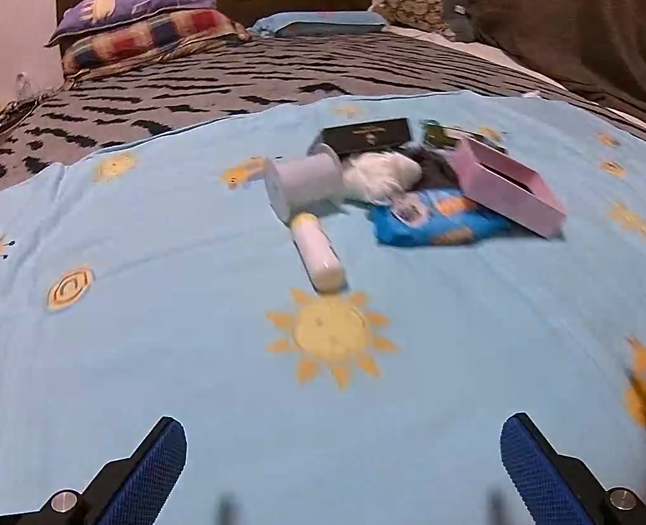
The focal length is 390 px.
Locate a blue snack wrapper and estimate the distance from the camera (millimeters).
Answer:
(433,222), 253 millimeters

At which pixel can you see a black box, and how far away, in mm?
(364,137), 284 mm

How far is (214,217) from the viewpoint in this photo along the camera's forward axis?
0.953 ft

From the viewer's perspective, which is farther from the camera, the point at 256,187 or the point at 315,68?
the point at 315,68

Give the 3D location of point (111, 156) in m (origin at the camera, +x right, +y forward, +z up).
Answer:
(-0.266, 0.427, 0.140)

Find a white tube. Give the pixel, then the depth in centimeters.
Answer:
(319, 260), 22.1 centimeters

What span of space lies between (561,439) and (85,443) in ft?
0.730

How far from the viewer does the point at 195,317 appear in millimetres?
208

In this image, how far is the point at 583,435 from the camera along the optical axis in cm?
13.8

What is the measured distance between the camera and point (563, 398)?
153 millimetres

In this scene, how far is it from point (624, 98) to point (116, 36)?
1646 millimetres

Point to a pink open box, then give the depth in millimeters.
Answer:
[509,191], 234 millimeters

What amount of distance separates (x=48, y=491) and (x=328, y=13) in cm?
173.8

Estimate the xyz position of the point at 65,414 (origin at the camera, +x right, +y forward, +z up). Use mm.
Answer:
(-135, 157, -72)

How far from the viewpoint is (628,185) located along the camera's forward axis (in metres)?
0.324

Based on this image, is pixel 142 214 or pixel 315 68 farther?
pixel 315 68

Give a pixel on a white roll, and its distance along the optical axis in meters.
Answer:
(303, 184), 0.265 meters

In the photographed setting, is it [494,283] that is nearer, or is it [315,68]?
[494,283]

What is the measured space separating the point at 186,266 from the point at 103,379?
0.094 metres

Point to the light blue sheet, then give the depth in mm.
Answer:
(218,408), 163 mm

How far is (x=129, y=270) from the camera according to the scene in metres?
0.246

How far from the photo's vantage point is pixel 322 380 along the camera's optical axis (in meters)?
0.173

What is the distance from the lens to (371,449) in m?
0.145
